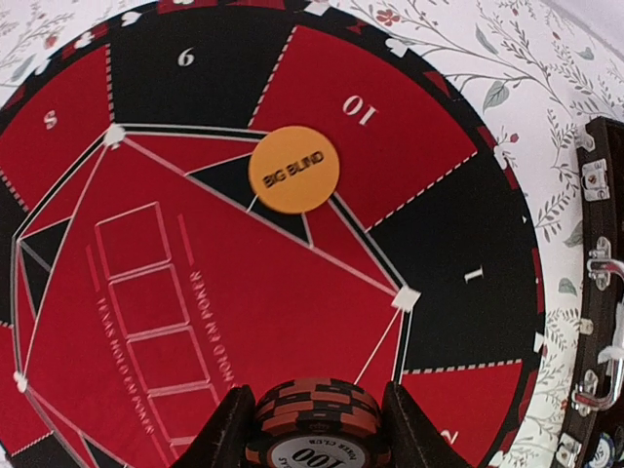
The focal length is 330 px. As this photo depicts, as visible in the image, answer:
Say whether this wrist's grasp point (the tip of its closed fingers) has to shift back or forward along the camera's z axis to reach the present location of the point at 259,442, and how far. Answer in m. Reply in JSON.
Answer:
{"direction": "back", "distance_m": 0.017}

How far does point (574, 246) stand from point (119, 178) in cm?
30.9

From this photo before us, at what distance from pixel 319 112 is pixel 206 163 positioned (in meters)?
0.071

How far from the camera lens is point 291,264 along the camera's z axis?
0.588 ft

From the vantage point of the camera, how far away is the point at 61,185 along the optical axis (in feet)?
0.575

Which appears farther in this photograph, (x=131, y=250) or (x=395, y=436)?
(x=131, y=250)

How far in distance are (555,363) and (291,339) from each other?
192mm

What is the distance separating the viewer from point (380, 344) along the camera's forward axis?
0.590ft

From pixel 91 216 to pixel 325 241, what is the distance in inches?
5.73

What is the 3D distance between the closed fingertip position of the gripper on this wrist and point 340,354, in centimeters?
8.8

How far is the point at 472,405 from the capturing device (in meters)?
0.181

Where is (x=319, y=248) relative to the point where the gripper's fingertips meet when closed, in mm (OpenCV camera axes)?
(2, -44, 87)

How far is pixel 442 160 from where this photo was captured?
18.5 cm

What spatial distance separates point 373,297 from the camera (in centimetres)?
18.0

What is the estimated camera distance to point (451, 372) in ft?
0.593

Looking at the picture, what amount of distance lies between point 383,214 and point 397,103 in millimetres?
67

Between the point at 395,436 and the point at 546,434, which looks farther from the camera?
the point at 546,434

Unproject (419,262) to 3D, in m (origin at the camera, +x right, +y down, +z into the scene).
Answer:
(0.060, 0.018, 0.182)

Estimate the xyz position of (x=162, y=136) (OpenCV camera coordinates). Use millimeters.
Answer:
(-90, -57, 179)

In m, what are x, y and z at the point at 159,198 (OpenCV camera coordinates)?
(-0.089, -0.019, 0.178)

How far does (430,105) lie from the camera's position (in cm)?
18.5

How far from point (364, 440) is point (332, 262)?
112mm

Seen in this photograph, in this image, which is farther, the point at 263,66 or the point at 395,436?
the point at 263,66

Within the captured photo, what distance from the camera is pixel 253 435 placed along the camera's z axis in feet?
0.254

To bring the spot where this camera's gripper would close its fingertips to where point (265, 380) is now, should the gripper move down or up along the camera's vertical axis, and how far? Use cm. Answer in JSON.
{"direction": "down", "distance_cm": 3.3}
